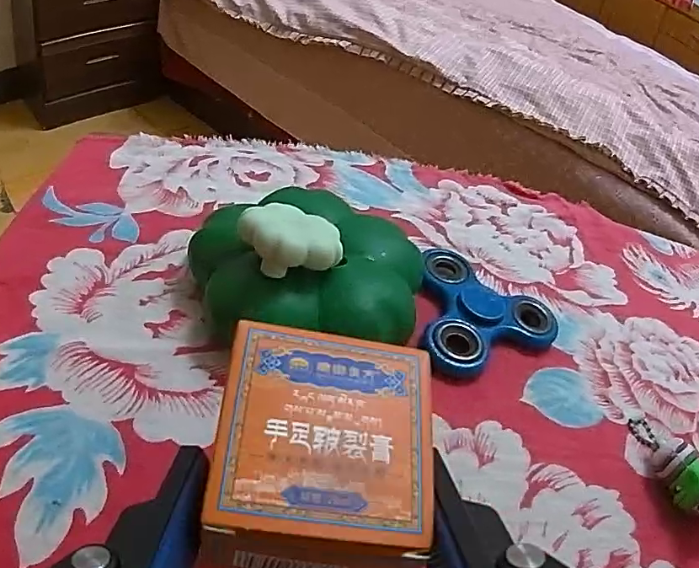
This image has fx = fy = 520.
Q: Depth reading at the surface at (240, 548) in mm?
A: About 88 mm
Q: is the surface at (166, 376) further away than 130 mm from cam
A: Yes
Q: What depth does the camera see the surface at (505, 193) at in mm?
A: About 327 mm
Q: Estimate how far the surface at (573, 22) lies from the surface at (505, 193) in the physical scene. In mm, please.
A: About 1744 mm
